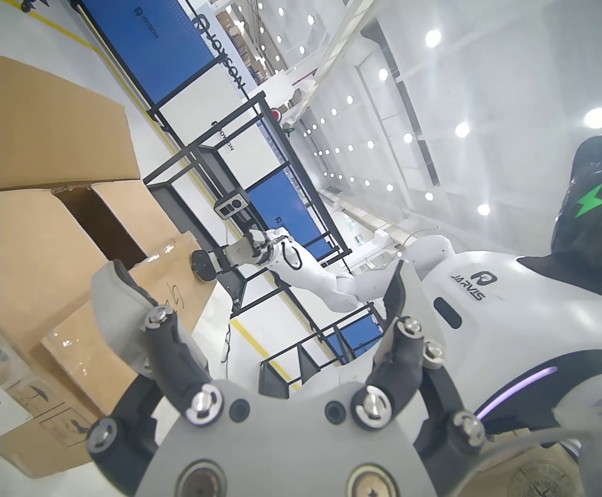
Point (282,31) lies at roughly 5100 millimetres from the camera.
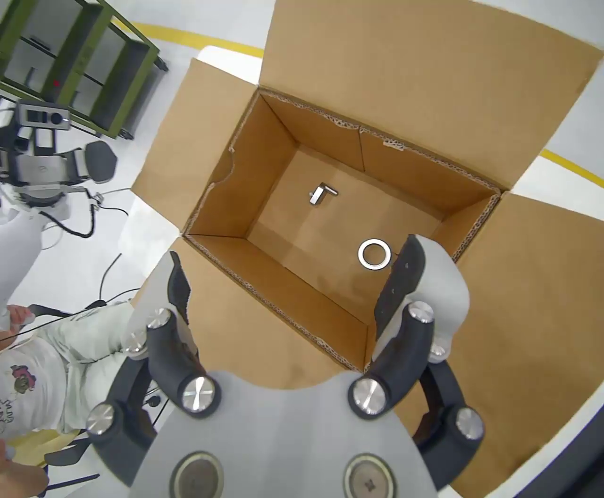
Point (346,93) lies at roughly 232 millimetres from the camera.
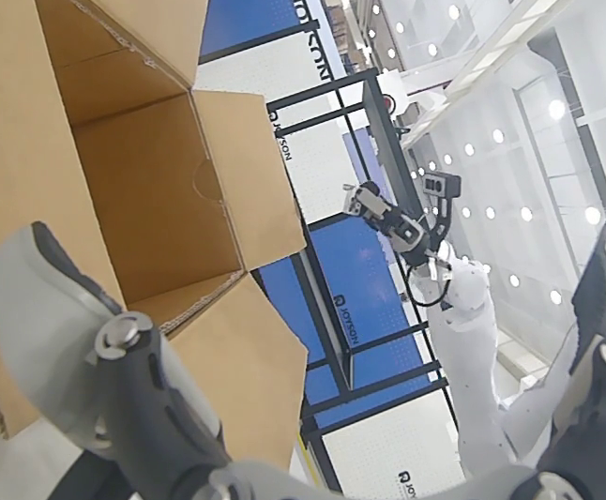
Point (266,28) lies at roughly 3243 millimetres from the camera.
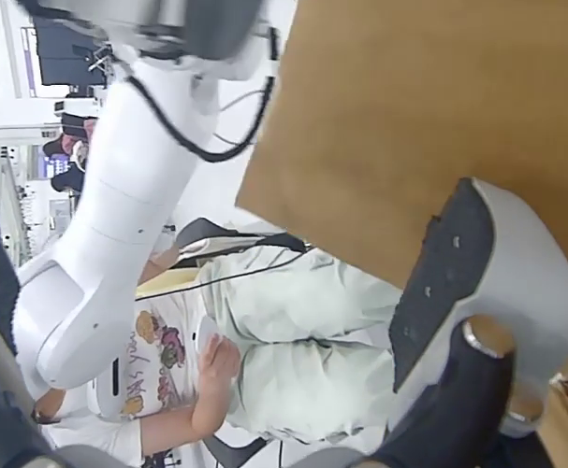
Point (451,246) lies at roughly 95 millimetres from the camera.
